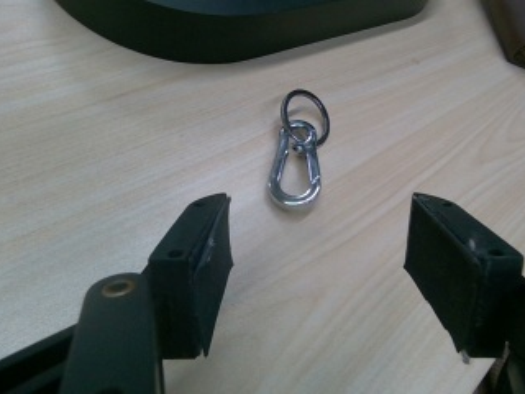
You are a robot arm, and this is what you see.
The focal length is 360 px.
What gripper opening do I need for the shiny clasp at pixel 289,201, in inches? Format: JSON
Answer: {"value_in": 0.9}
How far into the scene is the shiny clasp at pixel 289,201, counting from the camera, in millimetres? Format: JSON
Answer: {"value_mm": 156}
